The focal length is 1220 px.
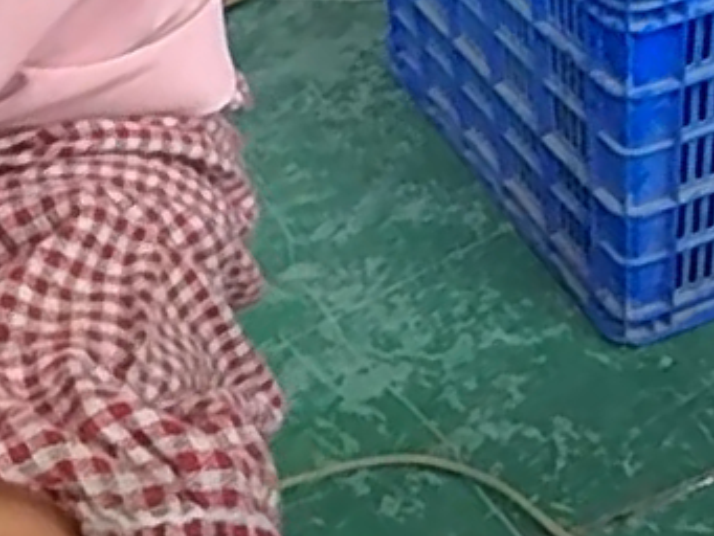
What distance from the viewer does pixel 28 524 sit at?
0.174 metres

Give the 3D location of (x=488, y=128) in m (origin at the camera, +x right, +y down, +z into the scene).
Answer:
(0.147, -0.155, 1.338)

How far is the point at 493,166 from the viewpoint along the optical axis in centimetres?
135.7

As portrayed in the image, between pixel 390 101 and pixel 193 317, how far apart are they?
1365 mm

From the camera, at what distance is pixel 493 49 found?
123.3 centimetres

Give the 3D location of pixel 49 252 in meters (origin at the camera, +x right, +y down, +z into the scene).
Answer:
(-0.056, -0.003, 0.223)

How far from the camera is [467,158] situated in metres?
1.427

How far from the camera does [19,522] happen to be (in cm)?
17.4

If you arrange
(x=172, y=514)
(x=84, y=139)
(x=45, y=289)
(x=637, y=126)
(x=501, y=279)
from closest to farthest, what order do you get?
(x=172, y=514), (x=45, y=289), (x=84, y=139), (x=637, y=126), (x=501, y=279)

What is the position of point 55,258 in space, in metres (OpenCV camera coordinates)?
(-0.055, -0.002, 0.224)

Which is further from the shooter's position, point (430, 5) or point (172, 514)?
point (430, 5)

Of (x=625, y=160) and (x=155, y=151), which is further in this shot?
(x=625, y=160)

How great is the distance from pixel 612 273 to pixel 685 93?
22.0 centimetres

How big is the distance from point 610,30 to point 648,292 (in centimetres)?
27.8

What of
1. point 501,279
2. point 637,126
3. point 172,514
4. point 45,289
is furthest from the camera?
point 501,279

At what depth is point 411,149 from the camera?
1500 millimetres

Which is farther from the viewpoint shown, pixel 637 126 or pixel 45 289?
pixel 637 126

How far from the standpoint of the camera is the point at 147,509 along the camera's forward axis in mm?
170

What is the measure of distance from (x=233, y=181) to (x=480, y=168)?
1.117 metres

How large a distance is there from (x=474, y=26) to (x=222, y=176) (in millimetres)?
1013

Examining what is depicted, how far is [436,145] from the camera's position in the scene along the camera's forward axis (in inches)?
58.37

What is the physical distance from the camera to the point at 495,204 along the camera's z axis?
1.370 metres

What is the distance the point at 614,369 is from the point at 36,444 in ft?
3.375
